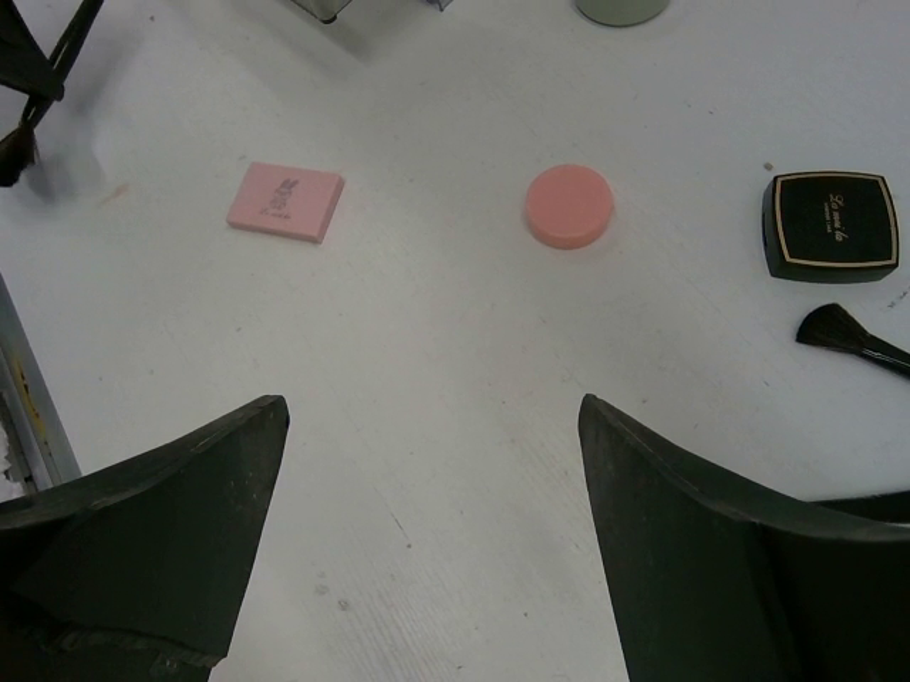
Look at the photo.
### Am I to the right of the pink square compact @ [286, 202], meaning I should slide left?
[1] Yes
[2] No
[1] Yes

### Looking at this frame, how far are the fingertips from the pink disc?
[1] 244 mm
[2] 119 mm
[1] 244 mm

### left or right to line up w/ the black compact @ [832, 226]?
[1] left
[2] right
[2] right

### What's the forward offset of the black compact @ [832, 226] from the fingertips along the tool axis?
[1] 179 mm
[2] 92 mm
[1] 179 mm

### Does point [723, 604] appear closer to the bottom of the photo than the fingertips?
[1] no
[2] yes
[2] yes

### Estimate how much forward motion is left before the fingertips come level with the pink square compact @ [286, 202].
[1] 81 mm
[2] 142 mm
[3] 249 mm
[3] 249 mm

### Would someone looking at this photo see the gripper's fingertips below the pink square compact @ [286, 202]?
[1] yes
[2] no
[1] yes

